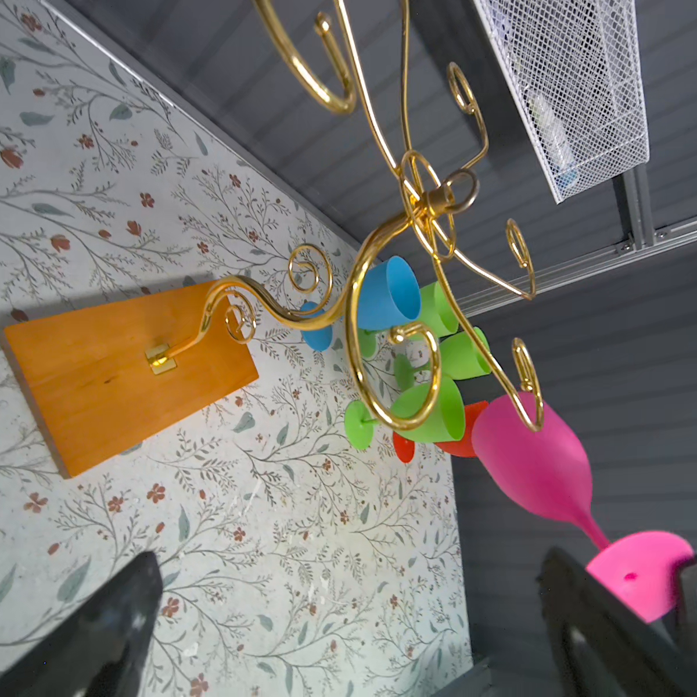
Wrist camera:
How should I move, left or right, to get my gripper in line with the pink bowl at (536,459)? right
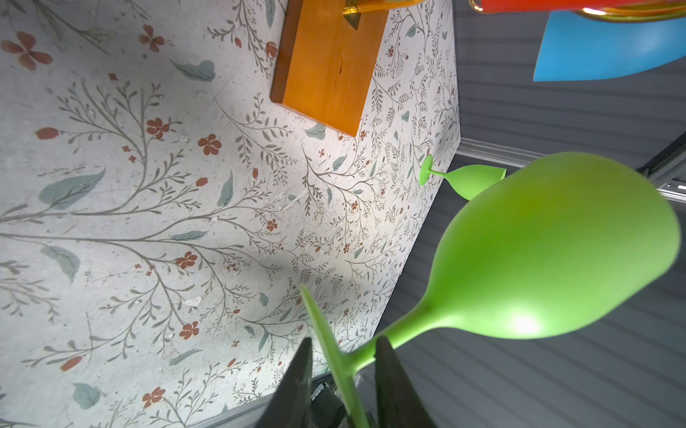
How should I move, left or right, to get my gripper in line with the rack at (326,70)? left
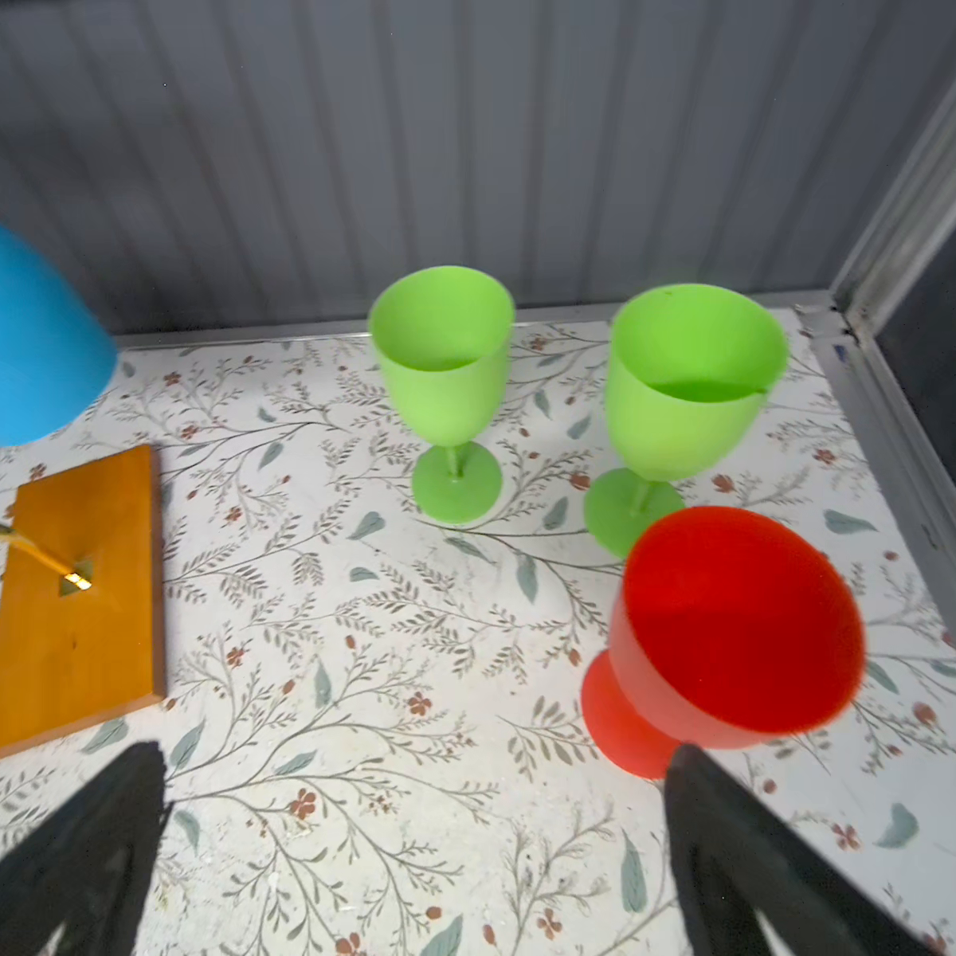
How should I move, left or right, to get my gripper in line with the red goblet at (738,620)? right
